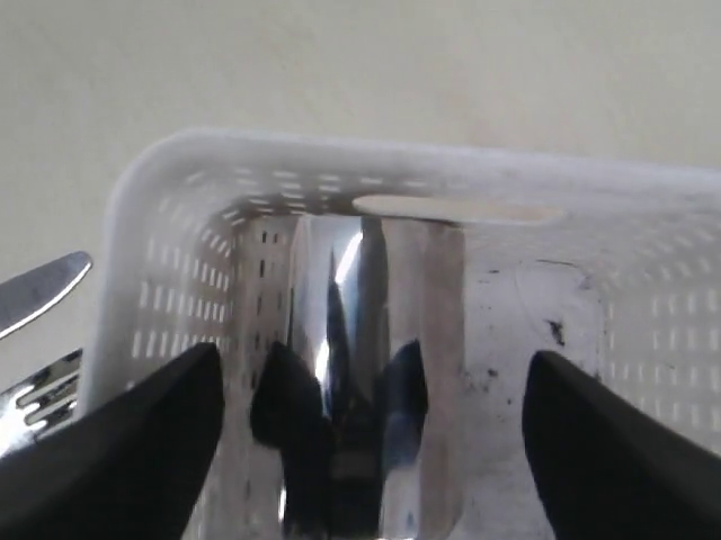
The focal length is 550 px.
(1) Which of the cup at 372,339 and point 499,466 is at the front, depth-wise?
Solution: the cup at 372,339
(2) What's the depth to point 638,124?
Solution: 8.0 in
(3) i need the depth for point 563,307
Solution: 7.6 in
